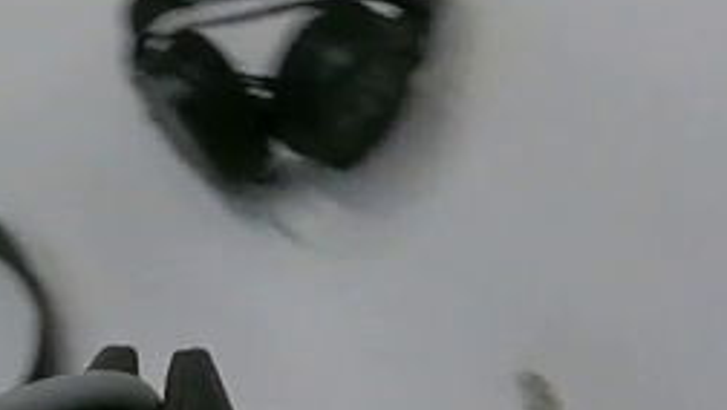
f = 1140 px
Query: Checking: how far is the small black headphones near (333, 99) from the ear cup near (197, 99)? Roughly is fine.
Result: 6 centimetres
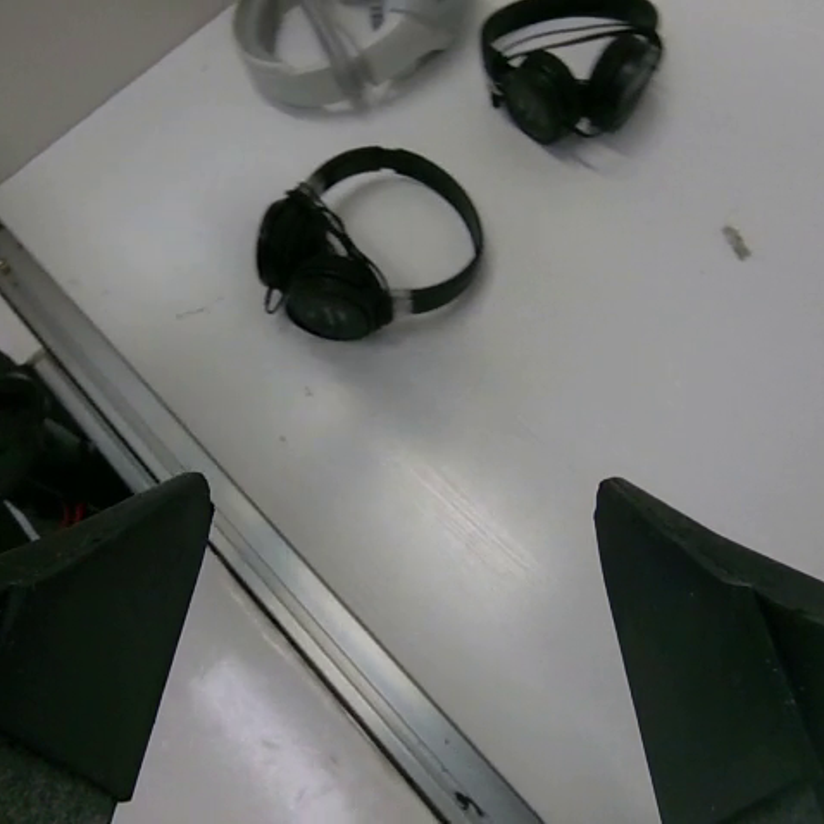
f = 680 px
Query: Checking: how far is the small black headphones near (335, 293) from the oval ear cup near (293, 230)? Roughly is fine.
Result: 6 centimetres
